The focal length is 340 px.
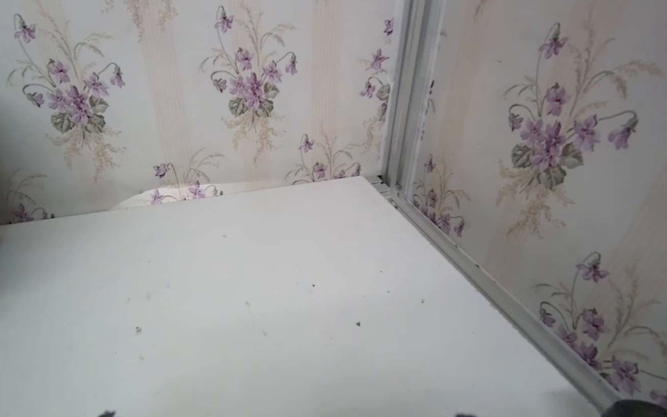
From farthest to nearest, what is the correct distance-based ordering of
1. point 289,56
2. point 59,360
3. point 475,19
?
point 289,56
point 475,19
point 59,360

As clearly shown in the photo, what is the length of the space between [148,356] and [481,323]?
26.5 centimetres

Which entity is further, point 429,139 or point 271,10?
point 429,139

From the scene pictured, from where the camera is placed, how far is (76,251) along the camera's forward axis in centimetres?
33.0

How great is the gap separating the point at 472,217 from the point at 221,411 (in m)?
0.35

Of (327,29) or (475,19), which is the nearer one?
(475,19)

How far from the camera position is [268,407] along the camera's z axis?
0.692ft

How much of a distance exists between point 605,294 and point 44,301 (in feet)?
1.59

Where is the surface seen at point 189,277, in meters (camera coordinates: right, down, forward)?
(-0.141, 0.063, 0.310)

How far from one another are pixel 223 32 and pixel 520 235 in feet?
1.35

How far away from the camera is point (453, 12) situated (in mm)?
450

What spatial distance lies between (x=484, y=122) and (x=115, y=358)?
0.42 meters

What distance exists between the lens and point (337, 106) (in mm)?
533

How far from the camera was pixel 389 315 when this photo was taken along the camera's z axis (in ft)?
0.96

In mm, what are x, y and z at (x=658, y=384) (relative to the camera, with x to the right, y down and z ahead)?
(239, 125, 287)

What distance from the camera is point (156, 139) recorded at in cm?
44.2

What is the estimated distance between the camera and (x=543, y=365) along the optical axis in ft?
0.87

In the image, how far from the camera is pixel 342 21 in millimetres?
488

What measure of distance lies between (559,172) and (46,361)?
0.45 m

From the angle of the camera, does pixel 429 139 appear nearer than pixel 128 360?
No

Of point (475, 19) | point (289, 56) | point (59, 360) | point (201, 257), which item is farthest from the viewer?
point (289, 56)

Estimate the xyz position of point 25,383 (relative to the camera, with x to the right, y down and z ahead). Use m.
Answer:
(-0.220, 0.116, 0.202)

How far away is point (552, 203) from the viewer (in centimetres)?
35.3
